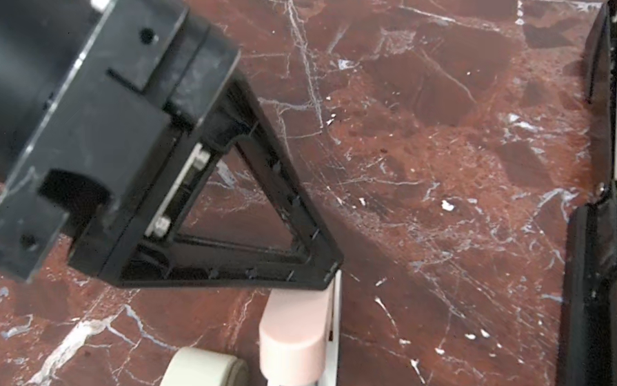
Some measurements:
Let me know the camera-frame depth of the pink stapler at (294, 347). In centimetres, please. The camera sees the pink stapler at (294, 347) at a depth of 15.7 cm.
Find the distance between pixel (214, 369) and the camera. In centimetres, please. Pixel (214, 369) appears at a camera distance of 16.7 cm.
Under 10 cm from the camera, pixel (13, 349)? nope
